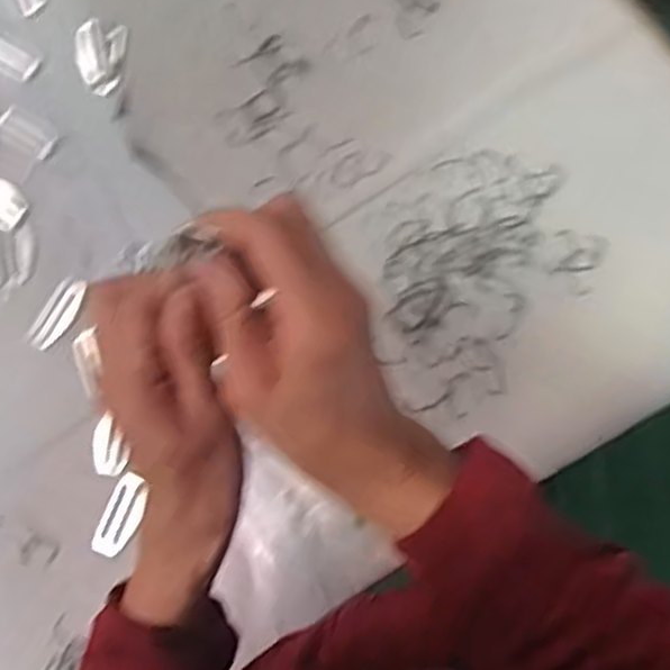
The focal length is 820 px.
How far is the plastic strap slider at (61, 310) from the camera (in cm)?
69.8
